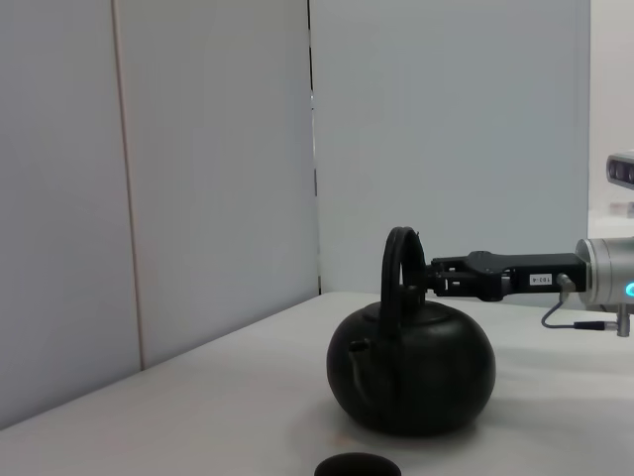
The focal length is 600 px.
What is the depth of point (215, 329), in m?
0.756
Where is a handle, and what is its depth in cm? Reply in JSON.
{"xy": [403, 248], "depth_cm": 46.8}
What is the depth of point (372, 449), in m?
0.443
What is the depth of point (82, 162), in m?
0.575
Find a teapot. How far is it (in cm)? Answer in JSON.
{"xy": [410, 362], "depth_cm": 43.2}
